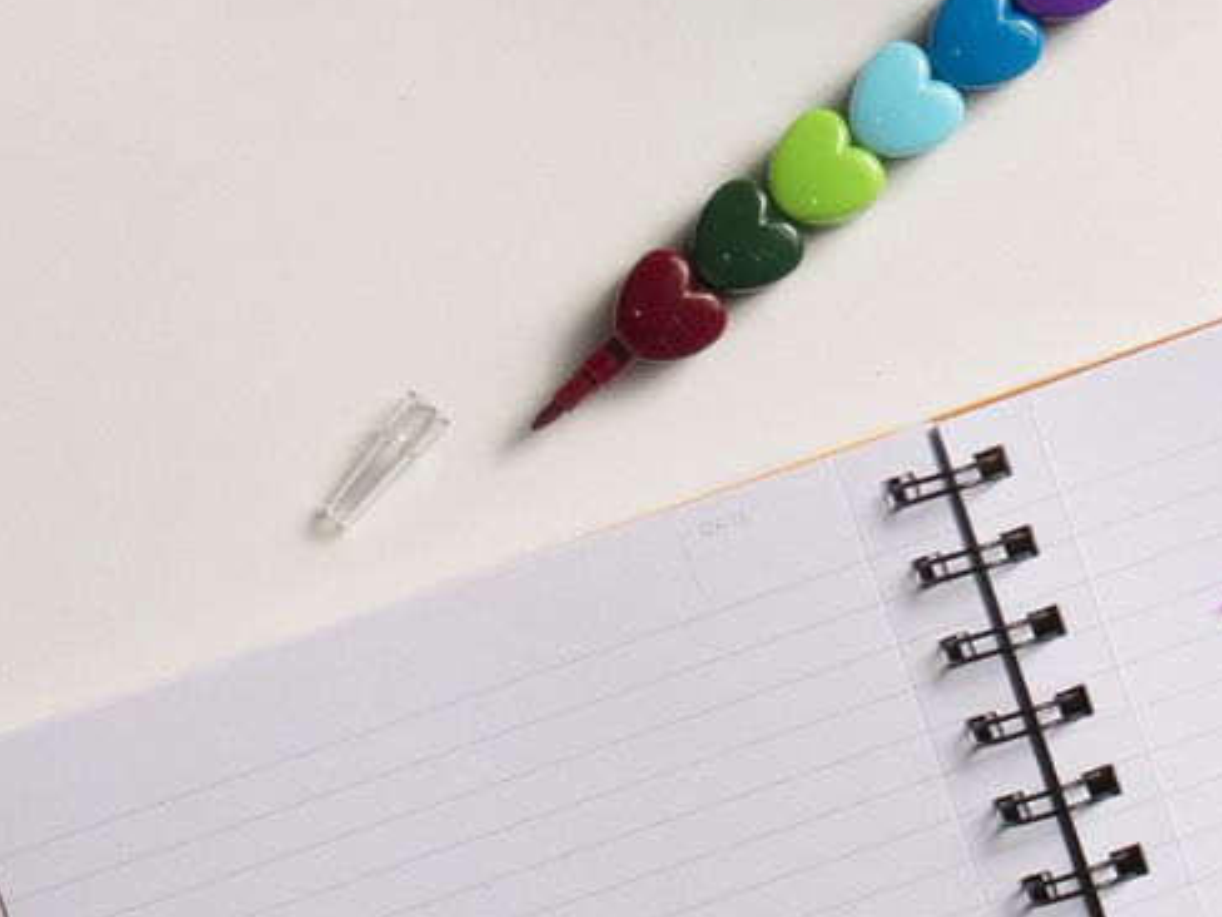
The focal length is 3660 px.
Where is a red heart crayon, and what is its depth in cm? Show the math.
Pixel: (647, 326)
Edges: (532, 427), (699, 279)
Size in the image = √((699 − 532)² + (427 − 279)²) = 223 px
Real size ≈ 3.4 cm
Depth = focal length × real size / size in the image = 3660 × 3.4 / 223 = 55.8 cm
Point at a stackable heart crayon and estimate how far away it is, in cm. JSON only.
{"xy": [852, 146], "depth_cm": 56.0}
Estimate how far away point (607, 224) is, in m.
0.57
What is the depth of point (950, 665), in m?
0.57
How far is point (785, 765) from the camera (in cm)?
56.8
